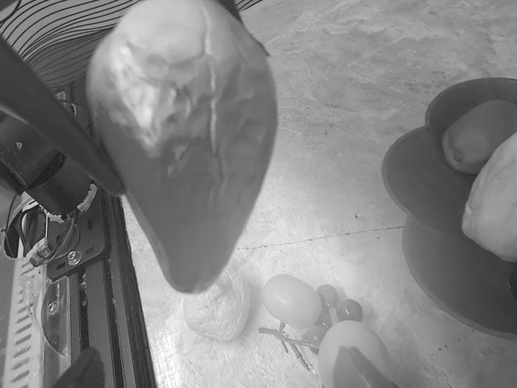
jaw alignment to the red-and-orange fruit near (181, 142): 1 cm left, 6 cm up
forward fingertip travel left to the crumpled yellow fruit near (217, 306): 12 cm
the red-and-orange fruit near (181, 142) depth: 7 cm
